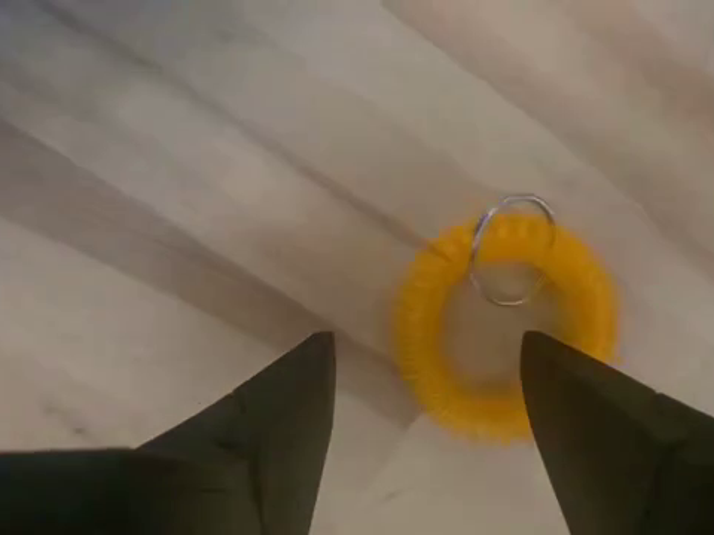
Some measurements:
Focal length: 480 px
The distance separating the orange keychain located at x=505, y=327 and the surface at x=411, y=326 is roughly 23 mm.
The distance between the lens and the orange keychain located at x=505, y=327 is 116 mm.
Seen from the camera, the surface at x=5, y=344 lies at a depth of 124 mm.
